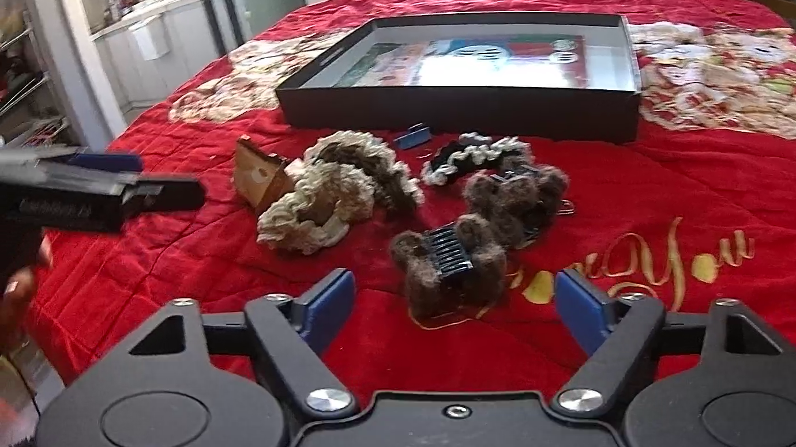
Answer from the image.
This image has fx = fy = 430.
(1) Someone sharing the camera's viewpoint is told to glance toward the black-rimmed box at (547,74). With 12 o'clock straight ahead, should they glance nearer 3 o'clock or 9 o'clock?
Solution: 3 o'clock
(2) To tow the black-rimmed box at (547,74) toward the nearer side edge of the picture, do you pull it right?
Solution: yes
